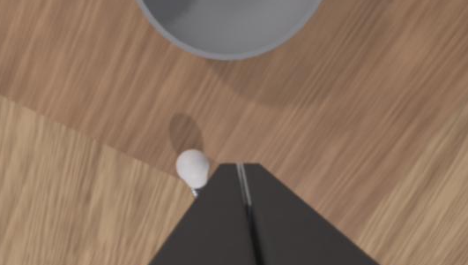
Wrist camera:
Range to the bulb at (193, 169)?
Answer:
The bulb at (193, 169) sits about 9 in away.
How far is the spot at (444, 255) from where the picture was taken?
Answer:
It's roughly 12 in from the lens.
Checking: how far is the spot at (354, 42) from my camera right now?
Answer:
About 9 in from the camera.
